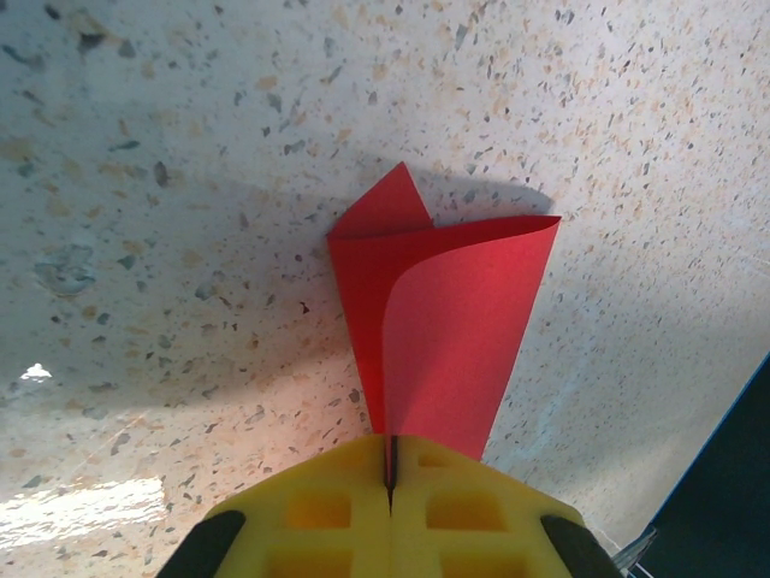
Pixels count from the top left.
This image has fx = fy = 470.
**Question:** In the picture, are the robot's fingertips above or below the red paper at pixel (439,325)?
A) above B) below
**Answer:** B

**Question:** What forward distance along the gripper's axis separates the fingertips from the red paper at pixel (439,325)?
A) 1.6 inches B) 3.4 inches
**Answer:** A

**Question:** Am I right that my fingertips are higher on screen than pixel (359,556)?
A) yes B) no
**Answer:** A

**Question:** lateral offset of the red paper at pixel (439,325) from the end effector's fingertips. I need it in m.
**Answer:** right 0.013 meters

